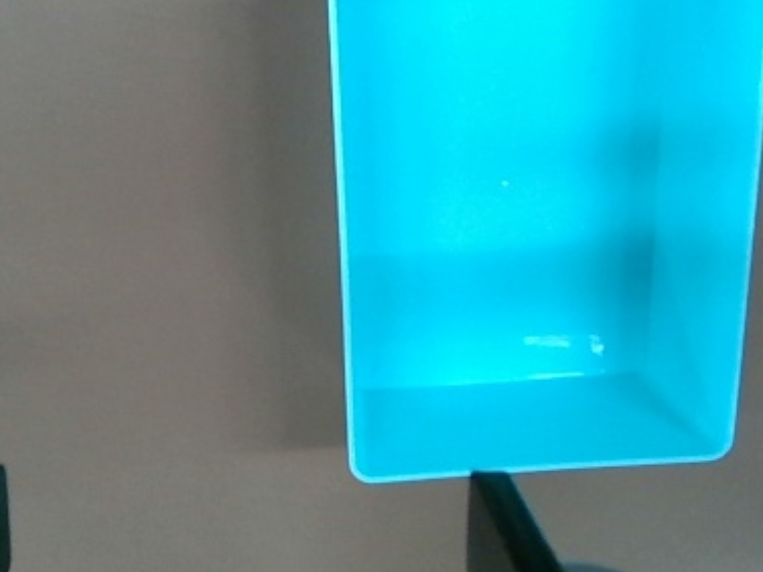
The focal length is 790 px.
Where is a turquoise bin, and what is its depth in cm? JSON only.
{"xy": [550, 96], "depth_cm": 47.8}
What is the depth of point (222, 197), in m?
0.483
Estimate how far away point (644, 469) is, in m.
0.539
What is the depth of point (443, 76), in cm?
46.9
